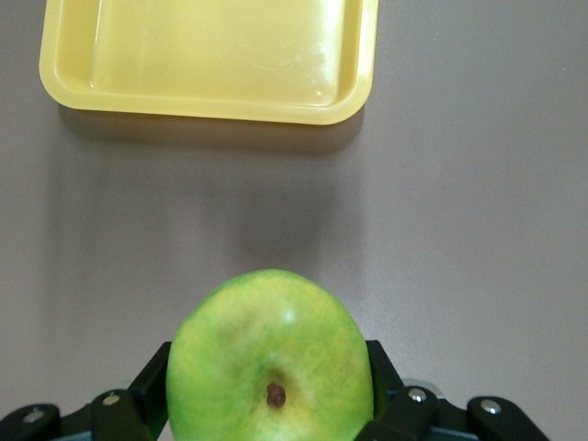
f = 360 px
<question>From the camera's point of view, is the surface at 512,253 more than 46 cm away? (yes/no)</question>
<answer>No</answer>
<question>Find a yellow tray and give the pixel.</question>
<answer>213,57</answer>
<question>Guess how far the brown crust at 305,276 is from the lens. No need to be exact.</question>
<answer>This photo doesn't show any brown crust.</answer>
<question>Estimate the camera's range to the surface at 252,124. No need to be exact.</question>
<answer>30 cm</answer>
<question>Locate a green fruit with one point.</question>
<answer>271,359</answer>
